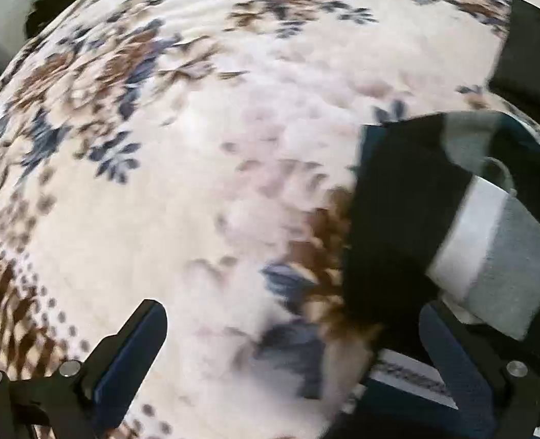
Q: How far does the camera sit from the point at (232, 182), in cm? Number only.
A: 26.6
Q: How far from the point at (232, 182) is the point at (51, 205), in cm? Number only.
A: 20.9
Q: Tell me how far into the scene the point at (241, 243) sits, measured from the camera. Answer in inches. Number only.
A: 9.6
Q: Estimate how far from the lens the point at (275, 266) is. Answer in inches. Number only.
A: 9.2
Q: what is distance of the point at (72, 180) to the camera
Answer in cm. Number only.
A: 29.0
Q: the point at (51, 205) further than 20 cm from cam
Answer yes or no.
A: Yes.
